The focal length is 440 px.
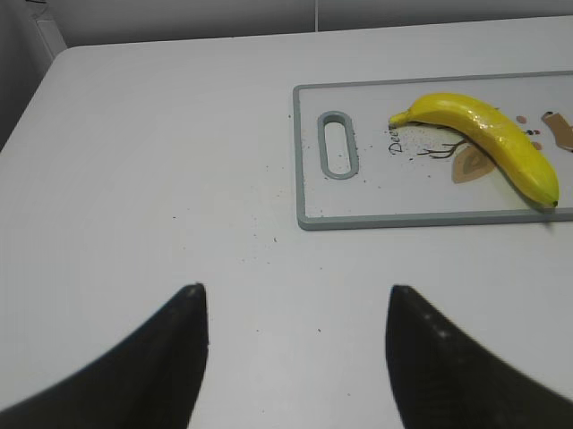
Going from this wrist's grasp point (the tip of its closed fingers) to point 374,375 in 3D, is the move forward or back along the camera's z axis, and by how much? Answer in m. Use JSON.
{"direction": "forward", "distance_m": 0.211}

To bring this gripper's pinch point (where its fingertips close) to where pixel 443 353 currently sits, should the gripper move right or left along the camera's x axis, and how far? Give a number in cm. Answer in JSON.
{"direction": "right", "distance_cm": 3.1}

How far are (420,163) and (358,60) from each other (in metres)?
0.206

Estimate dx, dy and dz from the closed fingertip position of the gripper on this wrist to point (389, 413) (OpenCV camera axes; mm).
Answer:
(68, 118, 194)

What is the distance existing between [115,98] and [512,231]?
0.485 m

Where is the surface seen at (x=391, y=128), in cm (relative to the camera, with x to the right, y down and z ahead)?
(11.6, -8.3, 50.0)

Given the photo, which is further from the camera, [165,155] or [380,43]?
[380,43]

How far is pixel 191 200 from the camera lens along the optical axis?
0.451 metres

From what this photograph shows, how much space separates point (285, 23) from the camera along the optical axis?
26.93 inches

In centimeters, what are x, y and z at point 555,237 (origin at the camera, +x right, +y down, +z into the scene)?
(24.1, 3.3, 40.2)

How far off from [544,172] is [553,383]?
1.257 ft

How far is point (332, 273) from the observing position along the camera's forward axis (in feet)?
1.276

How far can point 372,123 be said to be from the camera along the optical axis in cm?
50.6

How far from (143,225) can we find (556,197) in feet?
1.257

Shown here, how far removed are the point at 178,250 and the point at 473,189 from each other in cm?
29.1

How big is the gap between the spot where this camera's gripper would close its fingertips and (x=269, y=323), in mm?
252

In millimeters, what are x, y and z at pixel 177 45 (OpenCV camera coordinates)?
(-163, -227, 643)

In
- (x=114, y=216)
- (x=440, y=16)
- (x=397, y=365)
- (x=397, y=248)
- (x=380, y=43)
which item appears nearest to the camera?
(x=397, y=365)

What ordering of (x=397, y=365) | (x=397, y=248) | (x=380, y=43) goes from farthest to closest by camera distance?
(x=380, y=43), (x=397, y=248), (x=397, y=365)

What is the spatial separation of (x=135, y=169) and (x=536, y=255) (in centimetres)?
40.6

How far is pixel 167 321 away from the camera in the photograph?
0.326ft

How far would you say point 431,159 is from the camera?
0.465m

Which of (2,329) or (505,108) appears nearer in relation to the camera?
(2,329)

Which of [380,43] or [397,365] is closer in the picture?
[397,365]

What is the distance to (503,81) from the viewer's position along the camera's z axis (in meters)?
0.544

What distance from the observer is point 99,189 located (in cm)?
46.7

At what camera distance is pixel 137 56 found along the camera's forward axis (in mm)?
629
